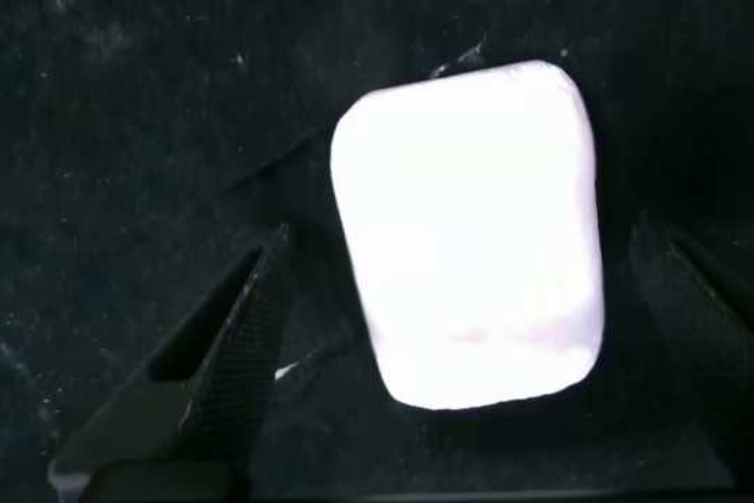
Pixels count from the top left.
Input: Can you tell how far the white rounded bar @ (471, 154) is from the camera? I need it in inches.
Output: Roughly 3.9in.
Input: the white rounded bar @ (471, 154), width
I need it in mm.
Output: 59mm or so.
